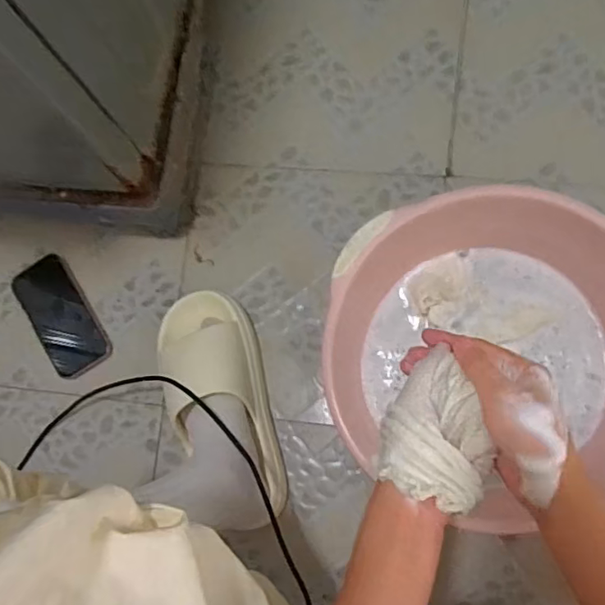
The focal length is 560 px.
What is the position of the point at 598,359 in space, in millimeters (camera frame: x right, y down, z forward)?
(299, 58, 546)

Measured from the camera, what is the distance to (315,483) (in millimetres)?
613

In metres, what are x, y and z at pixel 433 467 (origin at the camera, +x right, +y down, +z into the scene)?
(0.086, 0.108, 0.351)

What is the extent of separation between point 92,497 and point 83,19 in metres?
0.377

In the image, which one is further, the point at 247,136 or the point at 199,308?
the point at 247,136

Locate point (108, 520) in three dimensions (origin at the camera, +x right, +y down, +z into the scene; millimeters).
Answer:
(-116, 131, 325)

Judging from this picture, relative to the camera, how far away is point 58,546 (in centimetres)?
27.5

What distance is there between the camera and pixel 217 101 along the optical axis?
725 millimetres

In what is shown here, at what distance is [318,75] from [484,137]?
0.214 metres

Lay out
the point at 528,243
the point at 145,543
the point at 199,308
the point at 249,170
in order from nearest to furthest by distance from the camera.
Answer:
the point at 145,543 < the point at 528,243 < the point at 199,308 < the point at 249,170

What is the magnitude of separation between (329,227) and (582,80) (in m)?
0.325

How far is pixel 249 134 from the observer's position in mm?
716

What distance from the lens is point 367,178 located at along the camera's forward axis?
0.680m

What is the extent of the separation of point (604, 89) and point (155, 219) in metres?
0.520

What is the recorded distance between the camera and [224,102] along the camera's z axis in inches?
28.54

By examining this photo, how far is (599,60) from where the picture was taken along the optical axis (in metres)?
0.654

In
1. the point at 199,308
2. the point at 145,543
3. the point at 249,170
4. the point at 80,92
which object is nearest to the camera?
the point at 145,543

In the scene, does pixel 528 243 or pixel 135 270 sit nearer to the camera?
pixel 528 243

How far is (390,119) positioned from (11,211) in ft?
1.517

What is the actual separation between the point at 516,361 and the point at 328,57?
1.626ft

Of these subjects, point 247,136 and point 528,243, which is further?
point 247,136

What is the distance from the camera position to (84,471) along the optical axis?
2.197ft

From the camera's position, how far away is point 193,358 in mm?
609
